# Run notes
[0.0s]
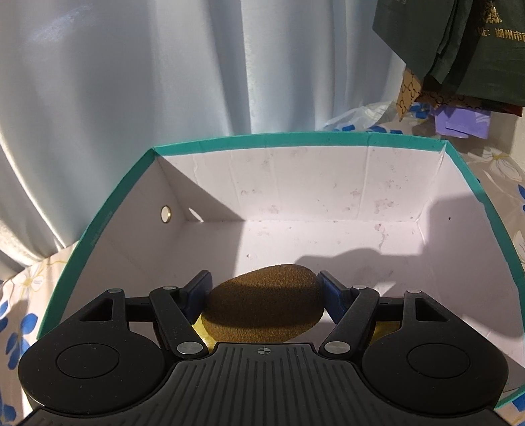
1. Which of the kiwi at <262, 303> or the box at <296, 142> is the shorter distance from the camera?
The kiwi
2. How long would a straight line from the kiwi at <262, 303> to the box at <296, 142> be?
14.2cm
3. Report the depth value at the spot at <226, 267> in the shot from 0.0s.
24.7cm
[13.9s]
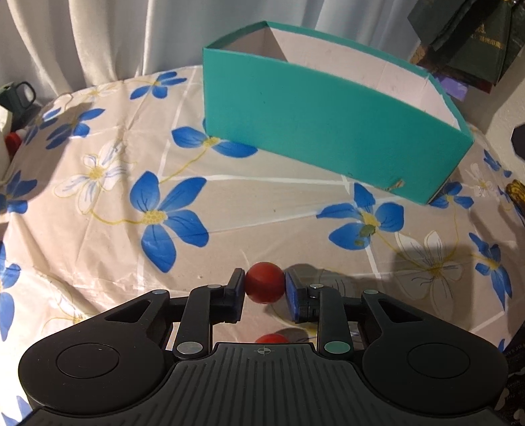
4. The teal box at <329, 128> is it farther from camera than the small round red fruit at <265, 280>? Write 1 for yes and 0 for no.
1
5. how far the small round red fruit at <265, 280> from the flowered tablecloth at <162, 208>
13.5cm
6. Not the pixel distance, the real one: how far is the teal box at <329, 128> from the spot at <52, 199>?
31.1cm
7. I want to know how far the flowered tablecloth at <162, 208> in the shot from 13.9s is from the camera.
21.9cm
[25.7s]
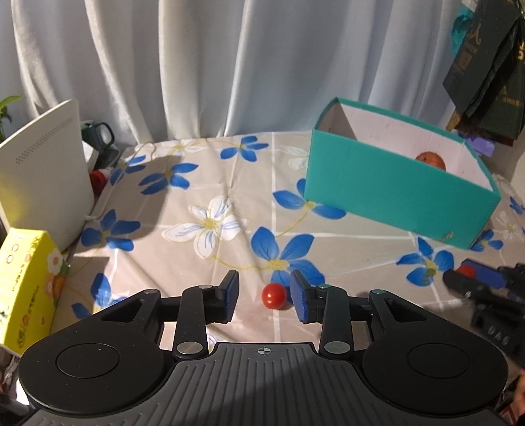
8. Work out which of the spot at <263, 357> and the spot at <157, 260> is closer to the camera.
The spot at <263, 357>
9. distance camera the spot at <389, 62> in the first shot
37.2cm
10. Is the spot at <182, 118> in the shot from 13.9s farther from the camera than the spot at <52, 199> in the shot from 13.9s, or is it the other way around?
The spot at <182, 118> in the shot from 13.9s
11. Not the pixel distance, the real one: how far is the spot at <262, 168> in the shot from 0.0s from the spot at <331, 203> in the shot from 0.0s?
8.0cm
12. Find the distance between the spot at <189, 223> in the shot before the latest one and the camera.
21.3cm
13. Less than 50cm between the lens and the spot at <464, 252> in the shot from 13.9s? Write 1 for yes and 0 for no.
1
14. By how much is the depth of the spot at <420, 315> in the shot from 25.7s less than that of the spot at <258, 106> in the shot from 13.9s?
16.7cm
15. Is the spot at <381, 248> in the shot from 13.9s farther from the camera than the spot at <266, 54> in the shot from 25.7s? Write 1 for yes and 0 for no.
0
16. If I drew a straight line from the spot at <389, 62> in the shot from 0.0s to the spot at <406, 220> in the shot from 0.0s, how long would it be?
33.6cm
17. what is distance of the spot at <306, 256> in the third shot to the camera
28.6cm
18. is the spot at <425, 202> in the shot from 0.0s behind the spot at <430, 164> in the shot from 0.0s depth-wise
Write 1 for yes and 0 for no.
1
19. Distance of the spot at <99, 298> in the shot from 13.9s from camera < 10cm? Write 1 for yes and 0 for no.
0
